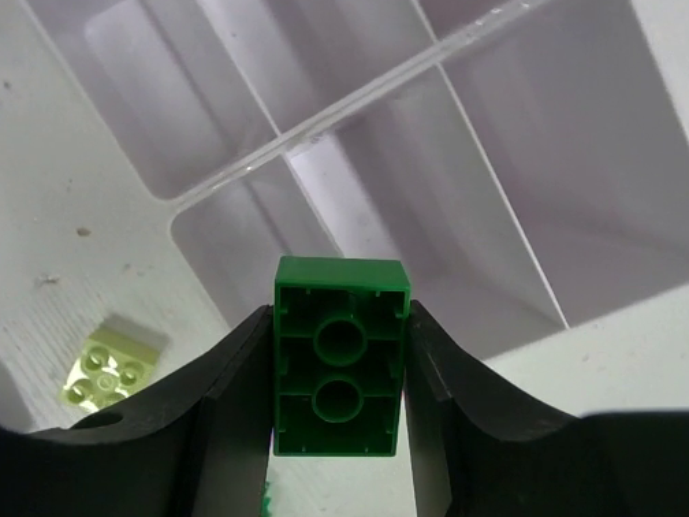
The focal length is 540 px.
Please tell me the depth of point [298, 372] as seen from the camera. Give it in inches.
5.2 in
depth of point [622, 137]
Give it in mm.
167 mm
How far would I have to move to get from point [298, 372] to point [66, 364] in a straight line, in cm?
17.3 cm
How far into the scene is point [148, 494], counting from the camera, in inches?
2.2 in
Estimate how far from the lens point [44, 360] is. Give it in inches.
10.0 in
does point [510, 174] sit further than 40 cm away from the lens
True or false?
False
